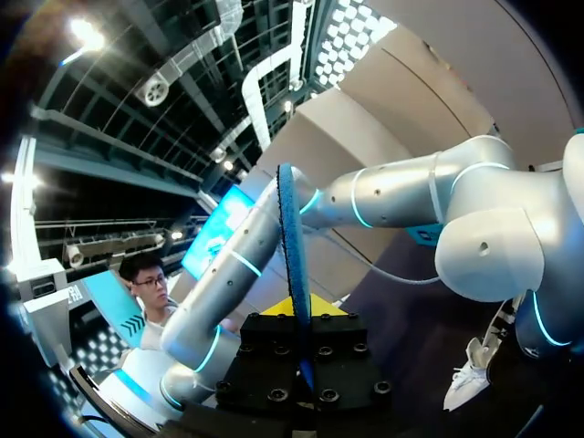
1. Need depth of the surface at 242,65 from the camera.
~394.7 cm.
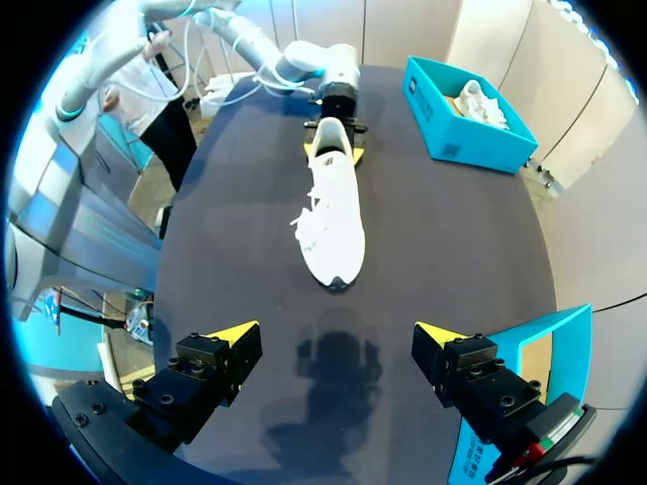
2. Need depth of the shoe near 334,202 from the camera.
~31.1 cm.
